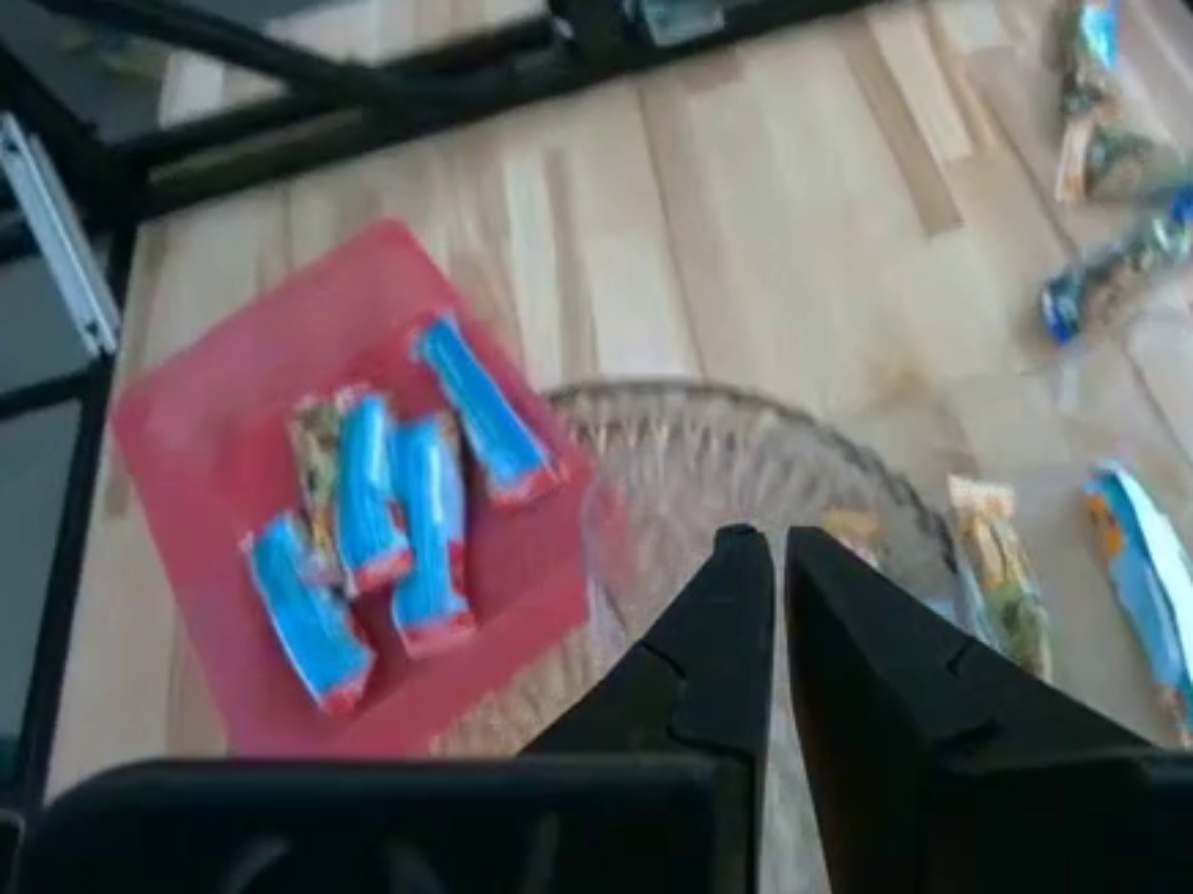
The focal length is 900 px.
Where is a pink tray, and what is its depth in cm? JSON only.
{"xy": [314, 341], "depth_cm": 51.8}
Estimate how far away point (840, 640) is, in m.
0.080
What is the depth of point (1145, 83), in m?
0.533
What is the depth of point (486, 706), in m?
0.419
